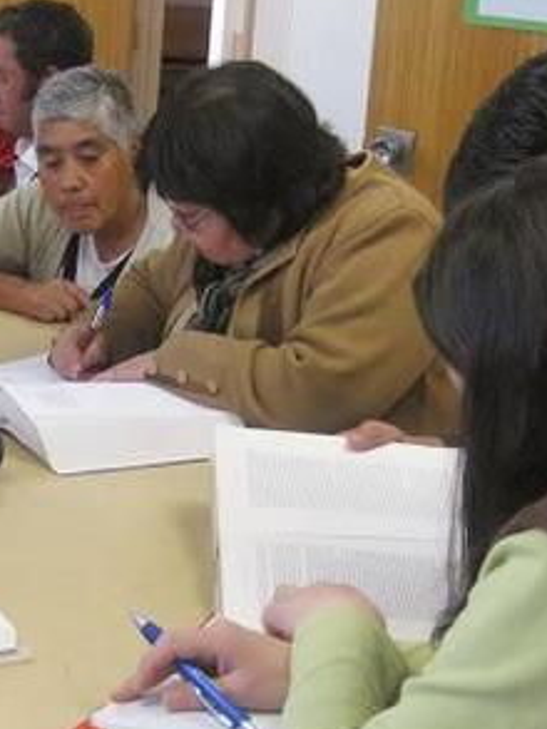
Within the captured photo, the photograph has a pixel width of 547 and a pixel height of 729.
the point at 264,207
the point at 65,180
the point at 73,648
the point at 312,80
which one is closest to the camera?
the point at 73,648

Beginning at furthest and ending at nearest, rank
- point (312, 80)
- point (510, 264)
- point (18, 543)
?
point (312, 80) → point (18, 543) → point (510, 264)

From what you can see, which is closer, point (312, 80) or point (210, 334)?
point (210, 334)

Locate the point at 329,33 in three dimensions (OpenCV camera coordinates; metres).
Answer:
(0.16, -0.93, 4.41)

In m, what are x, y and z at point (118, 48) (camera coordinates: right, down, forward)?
(-0.57, -1.16, 5.76)

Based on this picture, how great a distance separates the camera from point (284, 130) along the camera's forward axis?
2121 millimetres

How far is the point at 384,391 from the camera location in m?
2.08

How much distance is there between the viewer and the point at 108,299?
8.42ft

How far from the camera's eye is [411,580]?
1.49 meters

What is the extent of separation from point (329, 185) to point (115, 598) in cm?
86

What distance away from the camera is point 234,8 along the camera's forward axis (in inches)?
207

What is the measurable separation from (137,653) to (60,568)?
0.70 feet

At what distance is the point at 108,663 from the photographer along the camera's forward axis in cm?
136

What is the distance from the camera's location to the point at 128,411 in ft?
6.56

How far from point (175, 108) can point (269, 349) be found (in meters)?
0.36

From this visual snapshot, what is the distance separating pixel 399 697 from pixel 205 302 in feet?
4.20

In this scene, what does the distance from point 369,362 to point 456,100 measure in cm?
130

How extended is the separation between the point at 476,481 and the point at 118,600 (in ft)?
1.85

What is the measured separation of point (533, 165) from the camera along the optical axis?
107 centimetres

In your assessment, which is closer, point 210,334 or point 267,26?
point 210,334

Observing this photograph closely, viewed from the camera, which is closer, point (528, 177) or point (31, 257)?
point (528, 177)

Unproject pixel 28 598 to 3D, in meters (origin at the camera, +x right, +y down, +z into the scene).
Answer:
(-0.23, 0.22, 1.49)

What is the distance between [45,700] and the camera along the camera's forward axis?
128 cm
